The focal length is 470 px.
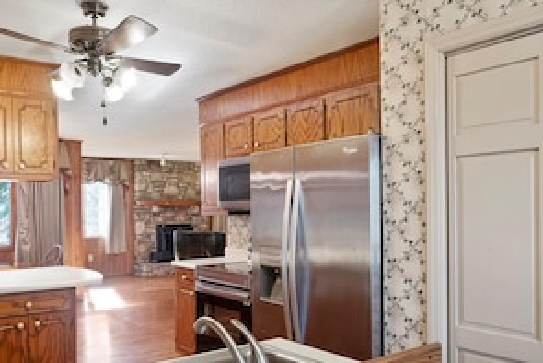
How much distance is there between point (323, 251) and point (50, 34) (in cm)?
203

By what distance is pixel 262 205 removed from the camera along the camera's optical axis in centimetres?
295

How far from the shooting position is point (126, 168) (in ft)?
29.2

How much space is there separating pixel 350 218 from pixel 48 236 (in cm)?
623

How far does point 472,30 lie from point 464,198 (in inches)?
25.7

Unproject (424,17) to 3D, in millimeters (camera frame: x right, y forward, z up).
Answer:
(639, 2157, 698)

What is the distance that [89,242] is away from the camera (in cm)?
840

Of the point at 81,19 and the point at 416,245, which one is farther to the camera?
the point at 81,19

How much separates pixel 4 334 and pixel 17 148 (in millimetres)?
1379

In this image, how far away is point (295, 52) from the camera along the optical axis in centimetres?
331

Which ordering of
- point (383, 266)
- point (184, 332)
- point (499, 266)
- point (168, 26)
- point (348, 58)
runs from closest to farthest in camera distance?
point (499, 266) < point (383, 266) < point (168, 26) < point (348, 58) < point (184, 332)

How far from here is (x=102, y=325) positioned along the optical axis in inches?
201

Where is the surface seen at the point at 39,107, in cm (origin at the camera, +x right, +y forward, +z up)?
(-173, 331, 54)

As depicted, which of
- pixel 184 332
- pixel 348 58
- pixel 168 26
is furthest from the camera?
pixel 184 332

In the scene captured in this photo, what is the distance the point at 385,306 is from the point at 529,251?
0.66 m

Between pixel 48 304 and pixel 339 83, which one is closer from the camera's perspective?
pixel 48 304

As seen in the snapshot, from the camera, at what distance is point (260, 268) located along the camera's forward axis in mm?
2992

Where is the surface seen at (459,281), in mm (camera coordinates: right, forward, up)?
(753, 1993, -416)

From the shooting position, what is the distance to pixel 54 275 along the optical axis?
2.96 m

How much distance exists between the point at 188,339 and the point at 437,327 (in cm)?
271

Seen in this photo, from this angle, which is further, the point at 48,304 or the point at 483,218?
the point at 48,304

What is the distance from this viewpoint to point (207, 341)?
386 centimetres

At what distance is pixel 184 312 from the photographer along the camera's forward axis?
13.8ft
